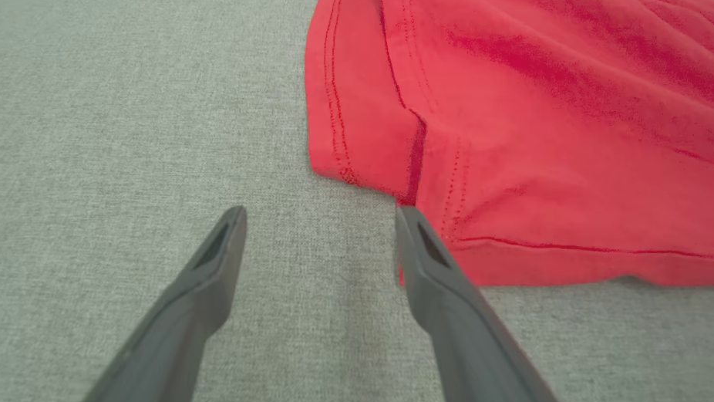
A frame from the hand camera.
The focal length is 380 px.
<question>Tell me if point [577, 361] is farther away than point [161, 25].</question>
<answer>no</answer>
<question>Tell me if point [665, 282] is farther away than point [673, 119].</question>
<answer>no</answer>
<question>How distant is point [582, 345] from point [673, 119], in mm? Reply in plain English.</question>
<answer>Just about 123 millimeters.</answer>
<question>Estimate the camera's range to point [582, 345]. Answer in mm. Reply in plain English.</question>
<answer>Roughly 144 millimeters.</answer>
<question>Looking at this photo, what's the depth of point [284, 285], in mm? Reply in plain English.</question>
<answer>It's about 139 millimeters away.</answer>
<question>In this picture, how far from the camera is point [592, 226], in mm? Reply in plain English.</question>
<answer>Around 148 millimeters.</answer>
